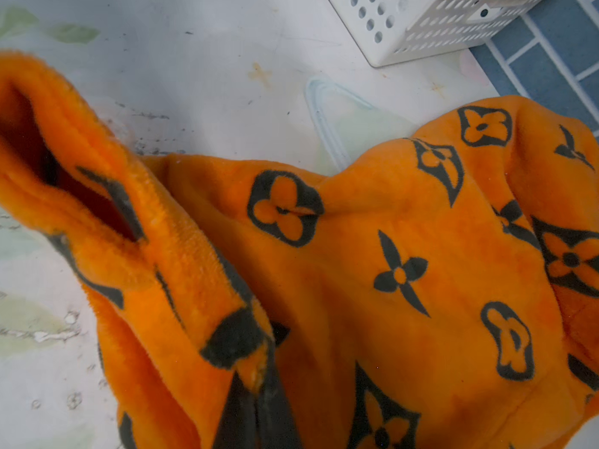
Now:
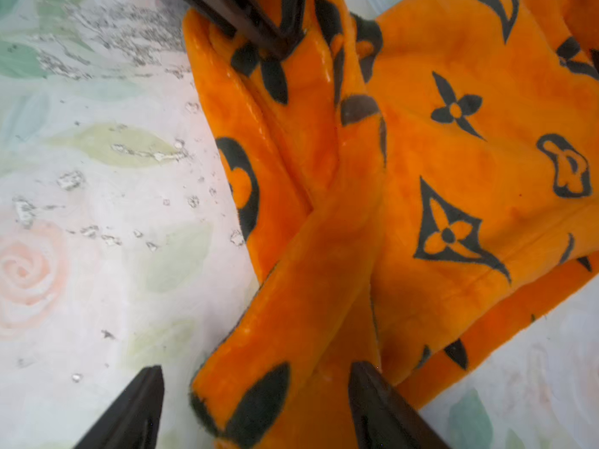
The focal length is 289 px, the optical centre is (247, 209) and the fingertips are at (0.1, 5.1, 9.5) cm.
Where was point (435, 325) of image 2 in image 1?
out of view
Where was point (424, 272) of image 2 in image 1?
out of view
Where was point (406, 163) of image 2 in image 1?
[341, 347]
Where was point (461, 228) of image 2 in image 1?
[397, 426]
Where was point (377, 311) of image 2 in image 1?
out of view
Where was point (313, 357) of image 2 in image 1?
out of view
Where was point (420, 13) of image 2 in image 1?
[364, 185]
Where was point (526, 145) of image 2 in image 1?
[470, 316]
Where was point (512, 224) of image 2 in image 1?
[453, 417]
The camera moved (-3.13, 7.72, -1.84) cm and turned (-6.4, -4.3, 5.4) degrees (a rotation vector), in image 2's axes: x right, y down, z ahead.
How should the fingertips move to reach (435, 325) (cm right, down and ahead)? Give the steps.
In image 1: out of view, so can't triangulate
Estimated depth ~ 14.3 cm
Right of the camera ~ 9.3 cm
Down from the camera ~ 5.3 cm
From the fingertips = (right, down, depth) - fingertips = (9.3, 5.3, 14.3) - (0.1, 5.1, 9.5) = (9.2, 0.2, 4.8) cm
Would closing now pinch that exact spot? no
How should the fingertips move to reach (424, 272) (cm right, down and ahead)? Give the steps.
In image 1: out of view, so can't triangulate
Estimated depth ~ 16.2 cm
Right of the camera ~ 9.9 cm
Down from the camera ~ 3.3 cm
From the fingertips = (right, down, depth) - fingertips = (9.9, 3.3, 16.2) - (0.1, 5.1, 9.5) = (9.8, -1.8, 6.7) cm
Would closing now pinch that exact spot? no
